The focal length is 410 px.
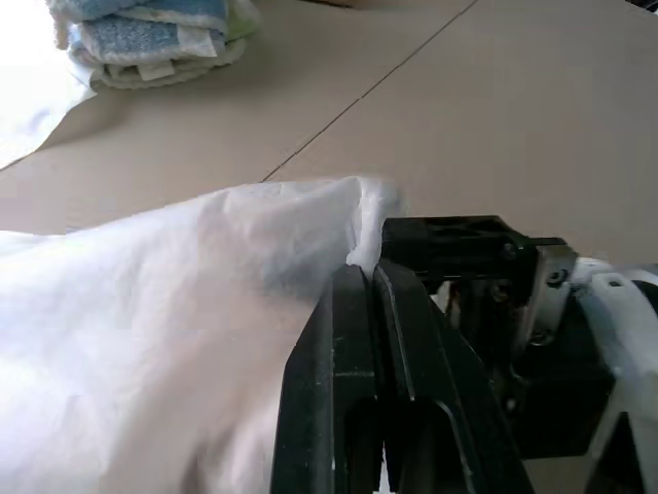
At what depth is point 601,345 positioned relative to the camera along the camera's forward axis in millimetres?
124

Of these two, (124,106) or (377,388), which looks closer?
(377,388)

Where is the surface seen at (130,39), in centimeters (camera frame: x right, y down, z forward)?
(-14.5, -15.3, 29.3)

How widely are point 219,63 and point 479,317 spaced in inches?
12.14

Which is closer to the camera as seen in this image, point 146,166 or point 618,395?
point 618,395

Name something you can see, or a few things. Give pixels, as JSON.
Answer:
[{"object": "drawstring bag", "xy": [176, 310]}]

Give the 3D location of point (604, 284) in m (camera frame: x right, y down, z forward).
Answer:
(0.090, 0.012, 0.131)

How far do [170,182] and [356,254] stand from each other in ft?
0.61

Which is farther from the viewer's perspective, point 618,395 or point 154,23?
point 154,23

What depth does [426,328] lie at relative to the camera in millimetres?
67

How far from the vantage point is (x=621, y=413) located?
0.12m

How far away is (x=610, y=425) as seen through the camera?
12.1cm

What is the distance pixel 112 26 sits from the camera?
0.959 ft

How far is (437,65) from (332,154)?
0.17 meters

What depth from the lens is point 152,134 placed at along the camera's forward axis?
0.925ft

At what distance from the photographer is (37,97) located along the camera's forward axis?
273mm

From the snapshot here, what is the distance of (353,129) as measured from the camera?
12.42 inches

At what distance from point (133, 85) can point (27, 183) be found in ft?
0.39
